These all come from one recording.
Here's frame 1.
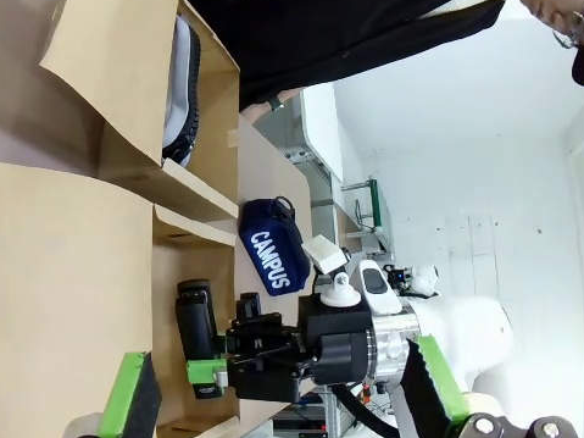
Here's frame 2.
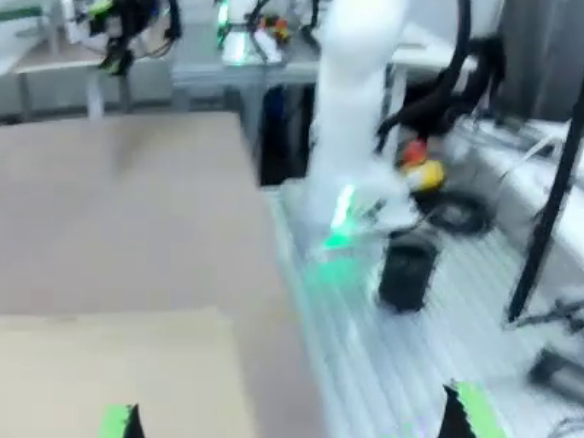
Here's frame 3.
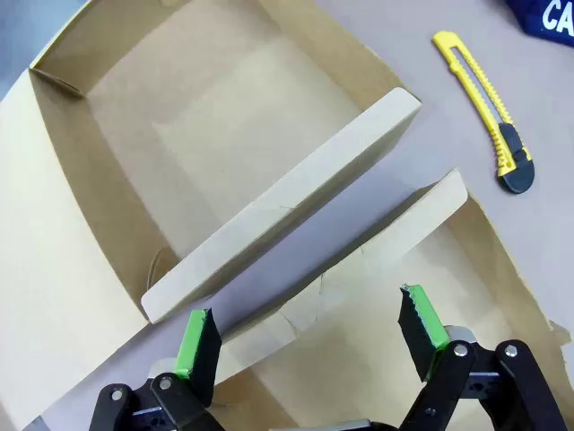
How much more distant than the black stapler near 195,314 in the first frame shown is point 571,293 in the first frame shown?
approx. 267 cm
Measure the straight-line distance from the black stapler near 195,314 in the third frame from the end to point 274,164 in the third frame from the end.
approx. 64 cm
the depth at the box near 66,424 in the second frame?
approx. 29 cm
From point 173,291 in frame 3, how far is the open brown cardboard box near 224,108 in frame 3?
approx. 16 cm
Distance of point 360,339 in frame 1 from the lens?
approx. 42 cm
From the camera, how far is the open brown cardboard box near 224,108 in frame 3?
approx. 26 cm
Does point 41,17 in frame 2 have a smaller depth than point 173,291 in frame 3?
no
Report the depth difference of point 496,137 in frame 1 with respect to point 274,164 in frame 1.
approx. 256 cm
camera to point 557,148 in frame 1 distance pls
approx. 340 cm
